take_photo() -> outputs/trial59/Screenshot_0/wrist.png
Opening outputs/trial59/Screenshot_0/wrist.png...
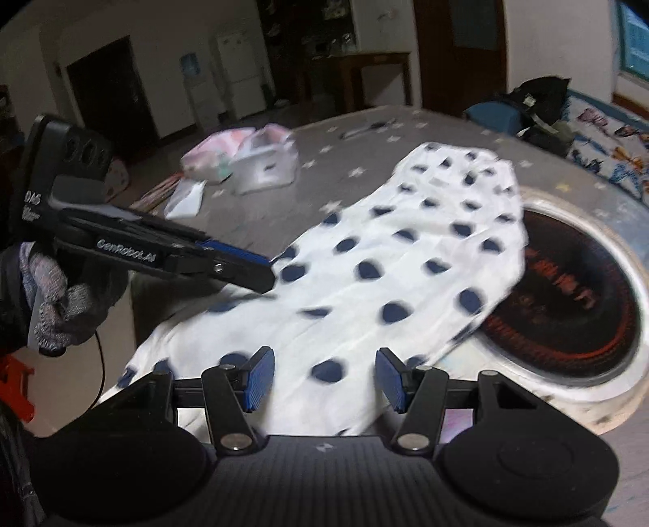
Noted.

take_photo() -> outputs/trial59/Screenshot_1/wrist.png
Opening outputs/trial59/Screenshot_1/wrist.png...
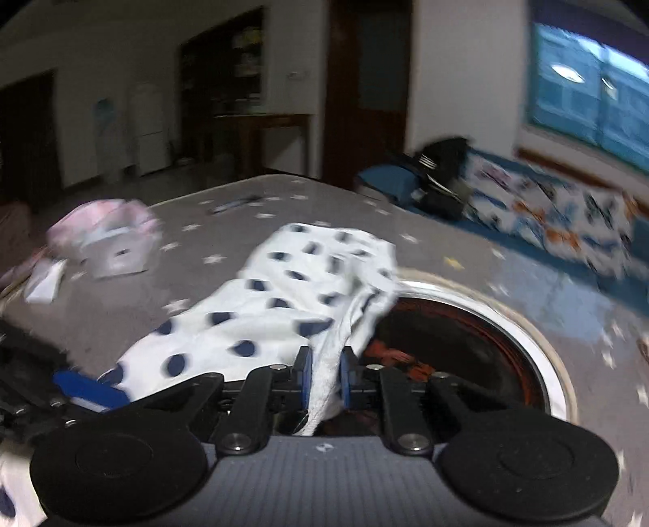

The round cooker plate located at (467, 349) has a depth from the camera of 26.4 cm.
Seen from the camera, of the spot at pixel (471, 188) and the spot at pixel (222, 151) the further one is the spot at pixel (222, 151).
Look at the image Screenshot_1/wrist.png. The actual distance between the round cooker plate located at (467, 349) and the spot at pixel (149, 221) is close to 40.3 cm.
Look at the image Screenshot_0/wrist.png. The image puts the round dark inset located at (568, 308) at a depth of 20.5 cm.
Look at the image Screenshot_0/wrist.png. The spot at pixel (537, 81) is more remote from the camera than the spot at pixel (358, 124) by 61.8 cm.
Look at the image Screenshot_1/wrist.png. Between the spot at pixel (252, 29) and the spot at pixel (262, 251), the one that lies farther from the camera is the spot at pixel (252, 29).
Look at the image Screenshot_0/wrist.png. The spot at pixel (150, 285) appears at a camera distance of 31.3 cm.
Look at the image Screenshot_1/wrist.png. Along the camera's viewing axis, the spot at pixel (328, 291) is 30.1 cm out.
